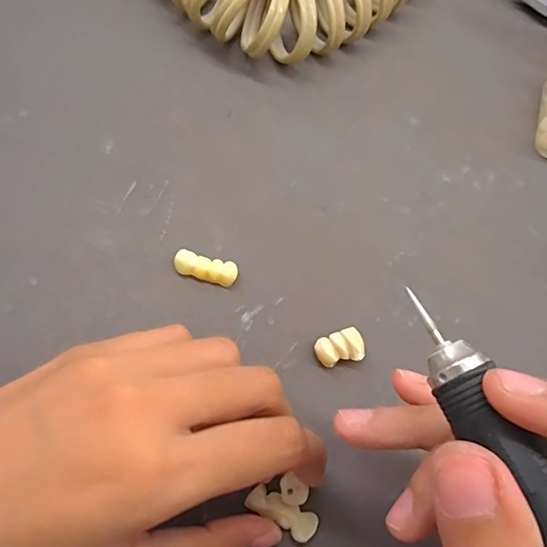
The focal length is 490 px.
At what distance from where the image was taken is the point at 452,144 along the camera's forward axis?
246 mm

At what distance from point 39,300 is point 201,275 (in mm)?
73

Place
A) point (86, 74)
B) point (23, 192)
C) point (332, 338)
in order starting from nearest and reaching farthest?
point (332, 338), point (23, 192), point (86, 74)

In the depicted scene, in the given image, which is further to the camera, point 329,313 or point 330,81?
point 330,81

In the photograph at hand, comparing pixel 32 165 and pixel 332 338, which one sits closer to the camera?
pixel 332 338

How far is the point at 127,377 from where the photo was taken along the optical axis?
14.6 centimetres

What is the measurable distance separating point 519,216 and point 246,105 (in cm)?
14.7

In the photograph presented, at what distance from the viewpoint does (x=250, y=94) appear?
0.830 feet

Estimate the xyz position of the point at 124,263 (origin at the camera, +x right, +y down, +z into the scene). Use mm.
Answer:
(-68, -5, 221)

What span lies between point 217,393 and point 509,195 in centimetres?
17.5

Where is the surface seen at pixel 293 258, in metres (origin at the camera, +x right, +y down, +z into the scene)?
(0.009, -0.007, 0.221)

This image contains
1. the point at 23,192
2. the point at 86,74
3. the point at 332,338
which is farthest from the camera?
the point at 86,74

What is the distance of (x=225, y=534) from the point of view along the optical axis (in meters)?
0.168

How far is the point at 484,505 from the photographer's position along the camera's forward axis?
0.100m

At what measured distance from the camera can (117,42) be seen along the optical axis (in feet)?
0.861

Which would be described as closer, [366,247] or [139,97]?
[366,247]

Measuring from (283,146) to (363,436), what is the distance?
0.153 meters

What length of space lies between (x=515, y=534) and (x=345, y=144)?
185 mm

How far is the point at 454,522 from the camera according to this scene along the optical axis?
0.102 meters

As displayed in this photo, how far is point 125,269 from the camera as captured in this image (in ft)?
0.721

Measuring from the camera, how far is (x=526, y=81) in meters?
0.260

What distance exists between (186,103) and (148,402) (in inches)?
6.60

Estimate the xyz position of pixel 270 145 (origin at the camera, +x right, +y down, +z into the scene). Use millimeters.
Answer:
(-1, -64, 243)
